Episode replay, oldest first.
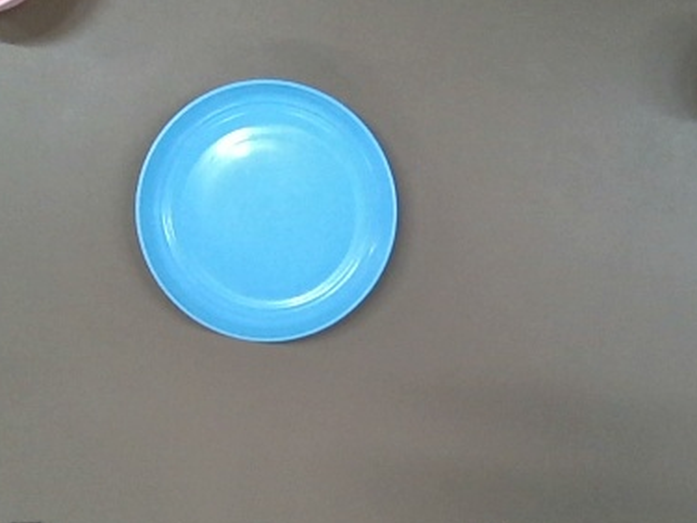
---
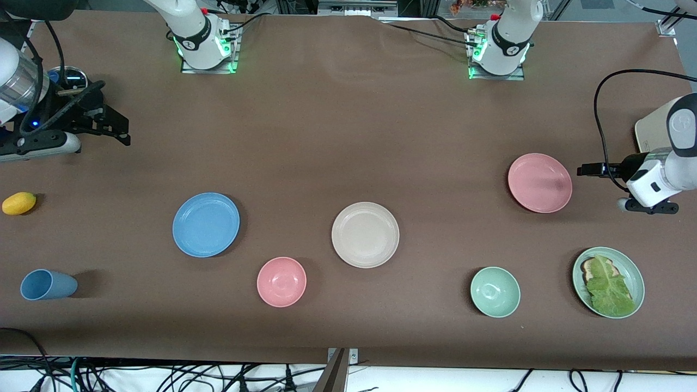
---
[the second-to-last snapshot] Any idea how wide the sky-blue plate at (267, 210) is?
200 mm
